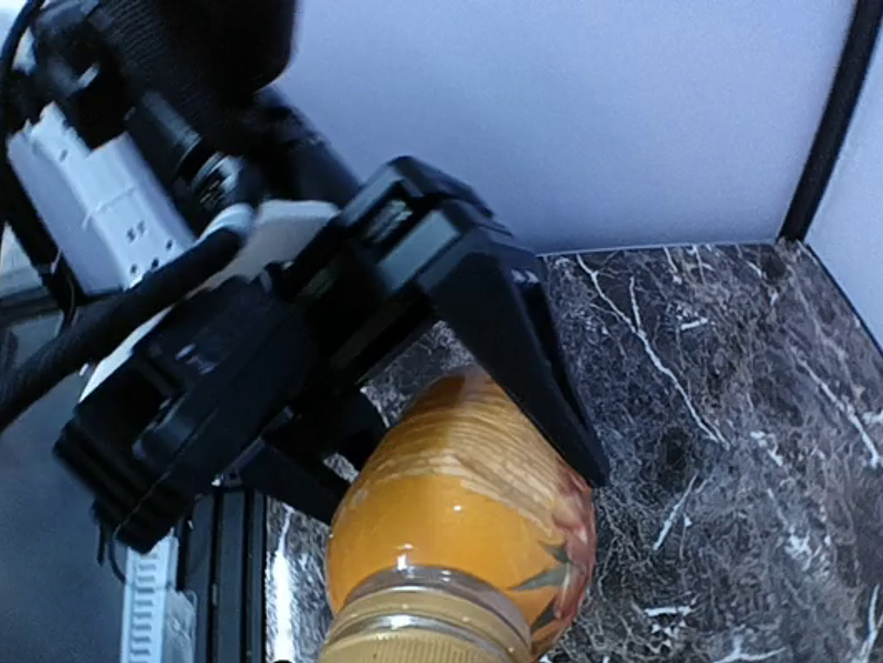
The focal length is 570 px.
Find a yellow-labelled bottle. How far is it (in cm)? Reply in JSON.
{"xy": [463, 540], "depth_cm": 10.7}
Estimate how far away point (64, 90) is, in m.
0.150
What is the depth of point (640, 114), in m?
0.551
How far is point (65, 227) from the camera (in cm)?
60.6
